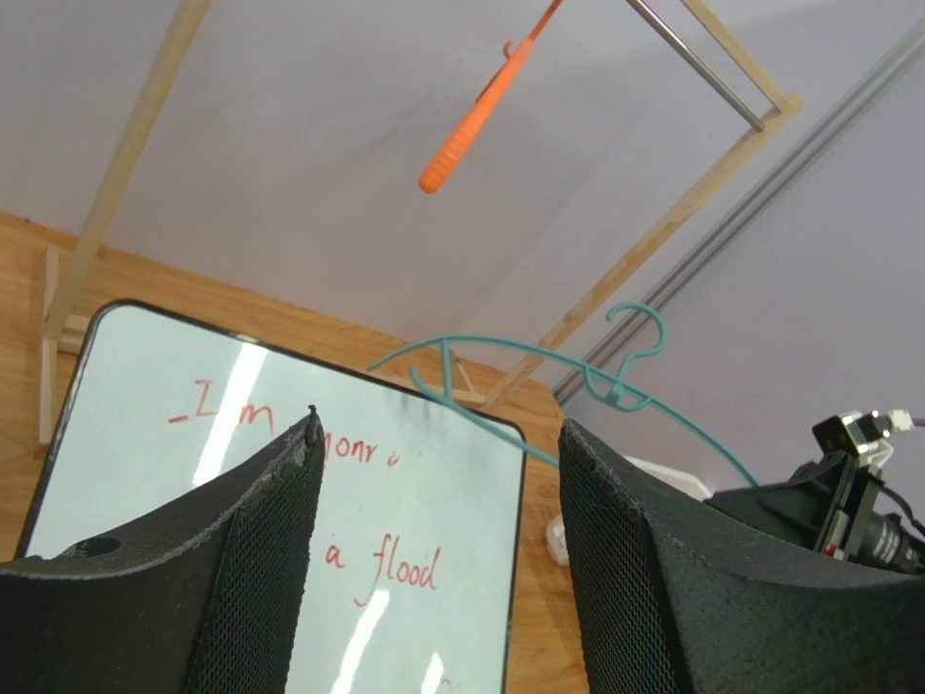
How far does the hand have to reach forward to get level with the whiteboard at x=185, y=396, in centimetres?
17.8 cm along the approach axis.
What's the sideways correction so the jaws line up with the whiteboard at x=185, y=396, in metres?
About 0.185 m to the left, I think.
